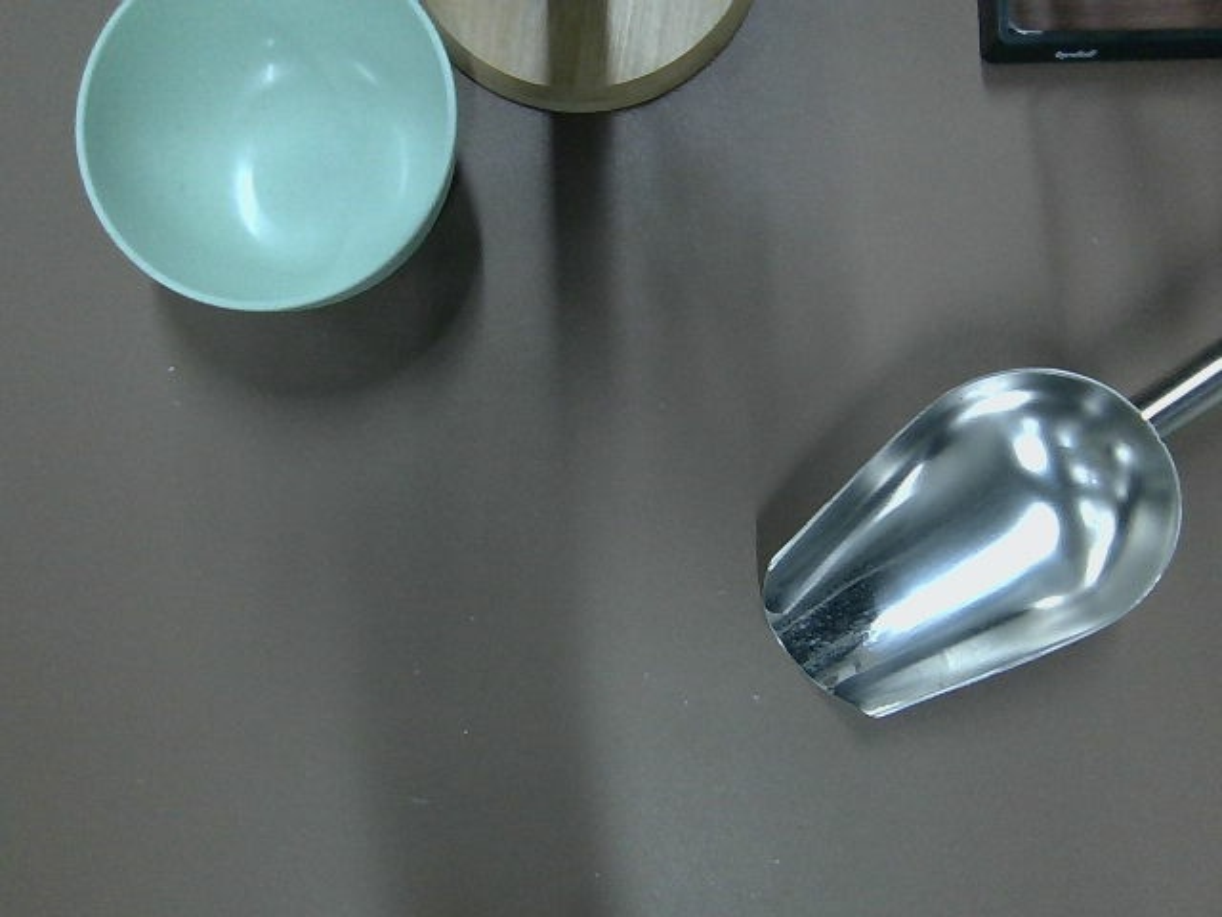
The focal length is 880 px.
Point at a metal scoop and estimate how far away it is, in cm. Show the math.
Pixel: (1012, 524)
Edge pixels: (768, 620), (1166, 449)
Span in the image = √((1166 - 768)² + (620 - 449)²) = 433 px
Actual span ≈ 15.1 cm
Depth = focal length × actual span / span in the image = 880 × 15.1 / 433 = 30.7 cm
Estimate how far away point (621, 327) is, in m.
0.356
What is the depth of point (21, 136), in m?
0.370
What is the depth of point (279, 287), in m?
0.337
